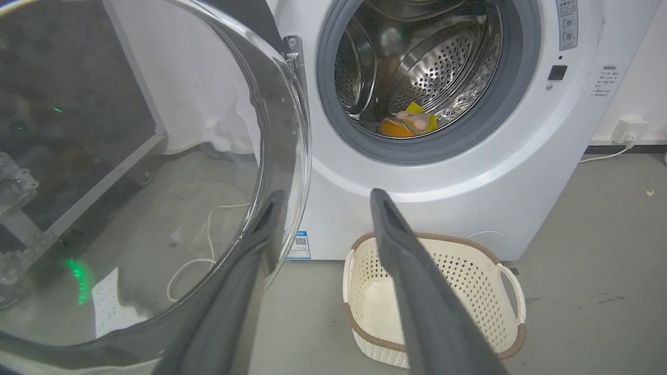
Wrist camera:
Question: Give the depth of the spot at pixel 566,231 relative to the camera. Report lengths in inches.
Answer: 29.0 in

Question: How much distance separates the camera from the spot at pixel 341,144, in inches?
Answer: 19.2 in

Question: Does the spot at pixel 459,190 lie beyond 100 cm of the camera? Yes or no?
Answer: no

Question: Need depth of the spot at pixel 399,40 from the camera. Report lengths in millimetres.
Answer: 712 mm

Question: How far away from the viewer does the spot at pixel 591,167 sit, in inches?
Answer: 37.9 in

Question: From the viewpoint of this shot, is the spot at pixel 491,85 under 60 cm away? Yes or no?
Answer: yes

